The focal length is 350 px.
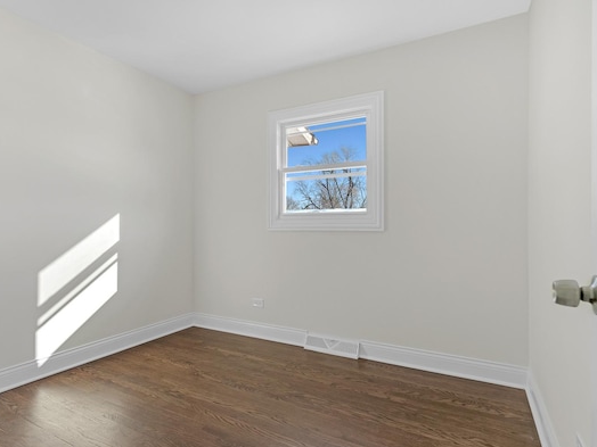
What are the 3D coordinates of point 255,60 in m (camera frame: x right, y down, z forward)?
(-0.40, -1.51, 3.24)

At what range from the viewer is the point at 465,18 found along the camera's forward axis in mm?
2663

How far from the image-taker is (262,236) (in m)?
3.60

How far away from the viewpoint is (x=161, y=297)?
3612mm

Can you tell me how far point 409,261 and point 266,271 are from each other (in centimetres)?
140

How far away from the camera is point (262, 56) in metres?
3.16

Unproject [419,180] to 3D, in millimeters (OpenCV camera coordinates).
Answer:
(973, -350, 2915)

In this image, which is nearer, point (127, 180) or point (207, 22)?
point (207, 22)

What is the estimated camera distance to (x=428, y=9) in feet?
8.35

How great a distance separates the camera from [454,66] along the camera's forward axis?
2816mm

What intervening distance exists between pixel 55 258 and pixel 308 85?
2.66 meters

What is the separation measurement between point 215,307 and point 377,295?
1823mm

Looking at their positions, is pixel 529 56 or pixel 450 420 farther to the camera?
pixel 529 56

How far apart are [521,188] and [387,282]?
1192 mm

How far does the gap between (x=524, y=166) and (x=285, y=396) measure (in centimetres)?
231

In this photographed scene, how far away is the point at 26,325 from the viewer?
2.46m

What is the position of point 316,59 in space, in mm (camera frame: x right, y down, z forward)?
(154, -1499, 3236)

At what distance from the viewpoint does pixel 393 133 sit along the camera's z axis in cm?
302

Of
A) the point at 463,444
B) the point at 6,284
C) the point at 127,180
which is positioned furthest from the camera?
the point at 127,180

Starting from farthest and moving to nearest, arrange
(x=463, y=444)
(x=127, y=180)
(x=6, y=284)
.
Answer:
1. (x=127, y=180)
2. (x=6, y=284)
3. (x=463, y=444)

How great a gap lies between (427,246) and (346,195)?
0.85 metres

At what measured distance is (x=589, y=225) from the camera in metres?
1.30

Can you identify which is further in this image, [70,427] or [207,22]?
[207,22]
